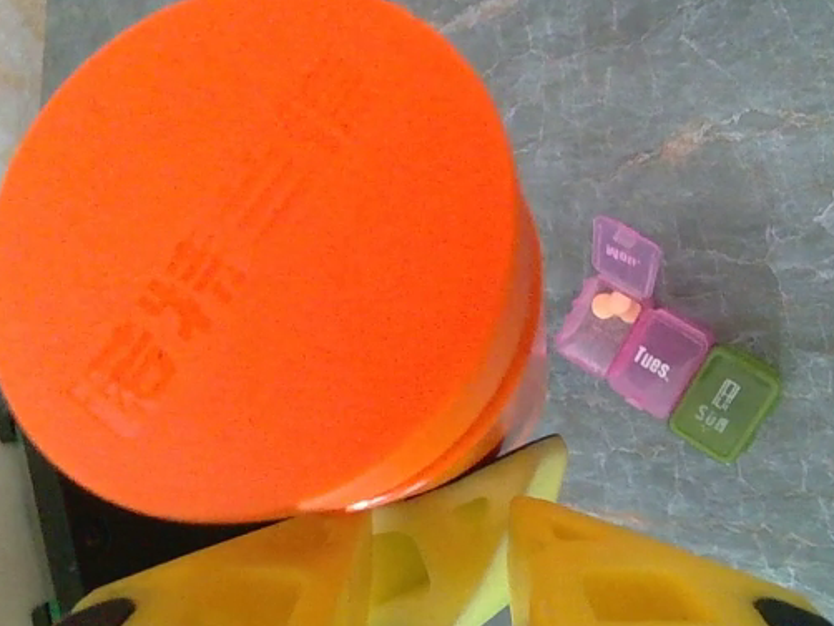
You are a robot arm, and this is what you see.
Scanning sideways across the image, starting from which edge, left or right, would the green box @ (735, 391) turn up later?
Answer: Left.
With x increasing rightward, is the step dx from the image centre to the green box @ (735, 391) positive?
Answer: Yes.
